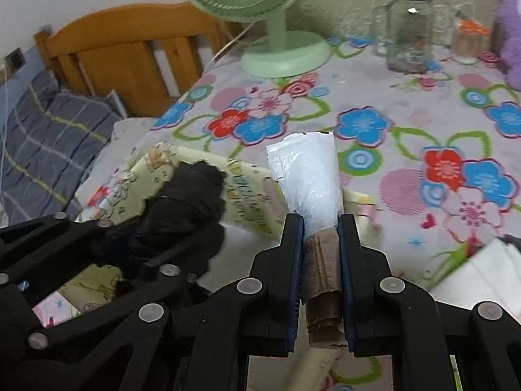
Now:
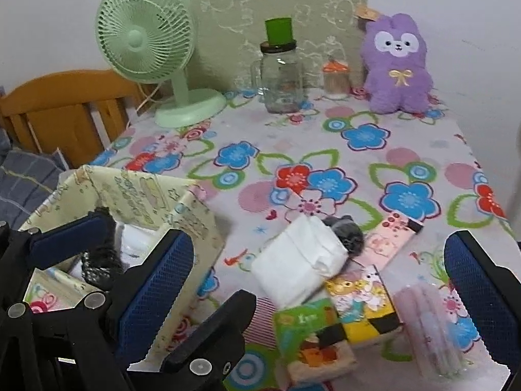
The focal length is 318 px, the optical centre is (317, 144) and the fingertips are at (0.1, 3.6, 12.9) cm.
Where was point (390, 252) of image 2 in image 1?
out of view
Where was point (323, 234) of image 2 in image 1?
out of view
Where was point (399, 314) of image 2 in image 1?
out of view
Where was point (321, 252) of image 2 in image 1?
out of view
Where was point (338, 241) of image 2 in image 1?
out of view
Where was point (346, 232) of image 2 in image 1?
out of view
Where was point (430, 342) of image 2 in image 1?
out of view
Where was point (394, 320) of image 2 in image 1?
out of view
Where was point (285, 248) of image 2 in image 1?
[474, 284]
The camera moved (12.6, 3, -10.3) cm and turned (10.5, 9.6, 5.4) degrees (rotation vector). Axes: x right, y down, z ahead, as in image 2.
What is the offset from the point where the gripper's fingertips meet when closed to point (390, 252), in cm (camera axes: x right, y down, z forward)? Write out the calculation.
Match in image 1: out of view, so can't triangulate
Depth by eye ≈ 31.6 cm
Right of the camera ≈ 7.6 cm
Down from the camera ≈ 11.5 cm
Offset = (right, down, depth) − fingertips = (7.6, 11.5, 31.6) − (0.1, 3.6, 12.9) = (7.5, 7.9, 18.7) cm
Would the fingertips close on that exact spot? no
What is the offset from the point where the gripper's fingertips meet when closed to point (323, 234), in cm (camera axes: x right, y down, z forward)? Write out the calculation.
Match in image 1: out of view, so can't triangulate
Depth by eye ≈ 28.5 cm
Right of the camera ≈ 0.5 cm
Down from the camera ≈ 8.3 cm
Offset = (right, down, depth) − fingertips = (0.5, 8.3, 28.5) − (0.1, 3.6, 12.9) = (0.4, 4.7, 15.6) cm
Would the fingertips close on that exact spot? no
